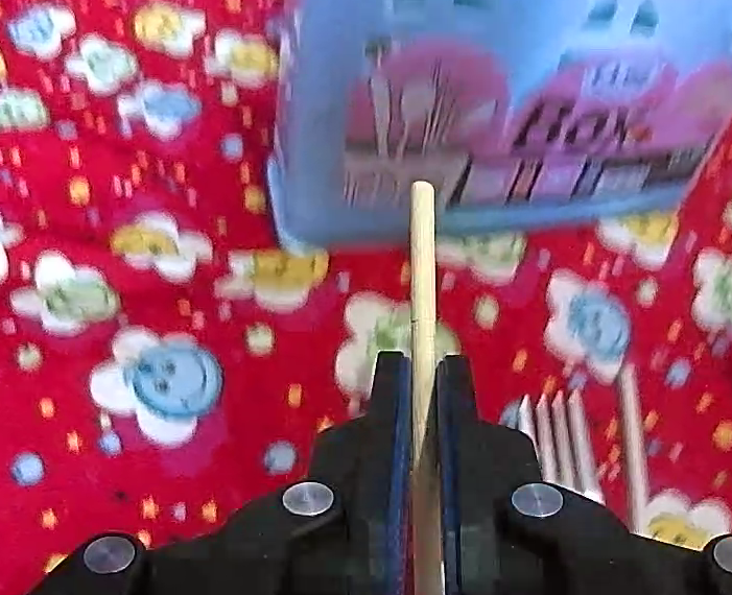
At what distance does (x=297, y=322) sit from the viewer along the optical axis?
0.20 metres

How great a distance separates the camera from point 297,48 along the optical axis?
18.3cm

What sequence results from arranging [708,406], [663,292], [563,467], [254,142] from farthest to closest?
[254,142] > [663,292] > [708,406] > [563,467]

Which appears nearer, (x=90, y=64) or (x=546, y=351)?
(x=546, y=351)

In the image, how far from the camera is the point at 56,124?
0.26 meters

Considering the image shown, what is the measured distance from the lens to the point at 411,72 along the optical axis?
18.0cm

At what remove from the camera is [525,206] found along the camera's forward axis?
239mm

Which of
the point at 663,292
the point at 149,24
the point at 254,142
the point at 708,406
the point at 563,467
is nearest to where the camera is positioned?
the point at 563,467

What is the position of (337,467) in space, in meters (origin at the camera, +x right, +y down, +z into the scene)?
(-0.004, 0.025, 0.093)

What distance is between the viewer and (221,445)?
0.594 ft

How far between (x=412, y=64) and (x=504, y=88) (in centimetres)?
3.1

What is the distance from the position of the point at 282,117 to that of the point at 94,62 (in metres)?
0.14

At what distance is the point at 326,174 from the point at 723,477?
0.17m

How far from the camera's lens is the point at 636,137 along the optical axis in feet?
0.72

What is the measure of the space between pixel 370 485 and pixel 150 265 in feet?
0.53

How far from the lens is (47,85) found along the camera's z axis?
278 mm

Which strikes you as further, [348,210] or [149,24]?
[149,24]

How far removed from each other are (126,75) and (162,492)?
0.685 feet

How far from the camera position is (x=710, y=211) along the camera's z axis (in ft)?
0.89

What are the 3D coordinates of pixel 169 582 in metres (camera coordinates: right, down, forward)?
(-0.025, 0.036, 0.072)

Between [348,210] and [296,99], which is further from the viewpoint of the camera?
[348,210]

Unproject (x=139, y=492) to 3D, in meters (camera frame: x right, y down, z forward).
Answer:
(-0.064, 0.056, 0.170)

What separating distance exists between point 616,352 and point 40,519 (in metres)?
0.20
